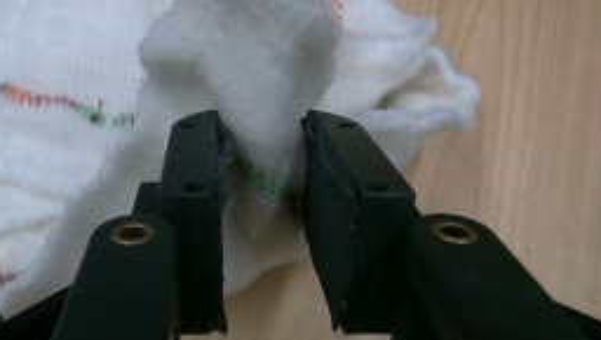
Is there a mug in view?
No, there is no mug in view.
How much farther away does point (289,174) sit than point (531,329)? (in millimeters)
44
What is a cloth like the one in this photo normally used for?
Wiping and cleaning surfaces.
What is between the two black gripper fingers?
A fold of white cloth is between the gripper fingers.
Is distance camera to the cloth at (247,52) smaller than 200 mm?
yep
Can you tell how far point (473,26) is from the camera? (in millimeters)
177
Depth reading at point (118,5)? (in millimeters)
152
